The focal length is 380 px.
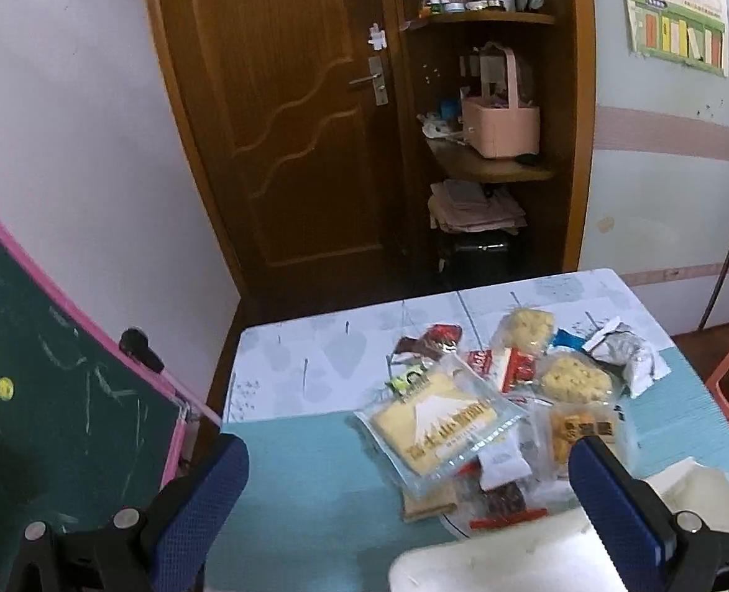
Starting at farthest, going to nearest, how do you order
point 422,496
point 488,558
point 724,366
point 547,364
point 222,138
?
point 222,138, point 724,366, point 547,364, point 422,496, point 488,558

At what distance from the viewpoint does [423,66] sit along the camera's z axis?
3.940 feet

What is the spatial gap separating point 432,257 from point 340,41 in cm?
99.0

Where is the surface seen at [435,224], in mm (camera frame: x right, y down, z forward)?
(272, -279, 1447)

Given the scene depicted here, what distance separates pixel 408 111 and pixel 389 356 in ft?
3.64

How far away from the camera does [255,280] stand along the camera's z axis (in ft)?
5.84

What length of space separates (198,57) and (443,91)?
3.095ft

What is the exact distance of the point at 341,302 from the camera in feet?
5.70

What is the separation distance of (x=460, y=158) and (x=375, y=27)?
62.9cm

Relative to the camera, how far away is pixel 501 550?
0.865 ft

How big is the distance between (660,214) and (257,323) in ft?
5.44

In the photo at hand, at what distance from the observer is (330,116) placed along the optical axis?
1.34 m

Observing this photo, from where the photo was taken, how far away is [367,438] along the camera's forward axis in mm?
427

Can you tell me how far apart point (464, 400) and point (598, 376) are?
17.5 cm

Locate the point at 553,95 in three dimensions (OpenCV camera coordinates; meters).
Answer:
(0.457, -0.519, 0.785)

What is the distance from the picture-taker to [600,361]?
414mm

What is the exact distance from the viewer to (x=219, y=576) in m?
0.31

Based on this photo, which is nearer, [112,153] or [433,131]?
[112,153]

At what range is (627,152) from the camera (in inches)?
30.37

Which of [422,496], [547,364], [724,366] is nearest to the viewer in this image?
[422,496]

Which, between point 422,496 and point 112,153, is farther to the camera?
point 112,153

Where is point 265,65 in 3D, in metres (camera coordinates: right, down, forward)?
(-0.385, -0.860, 1.207)

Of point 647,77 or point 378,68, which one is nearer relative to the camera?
point 647,77
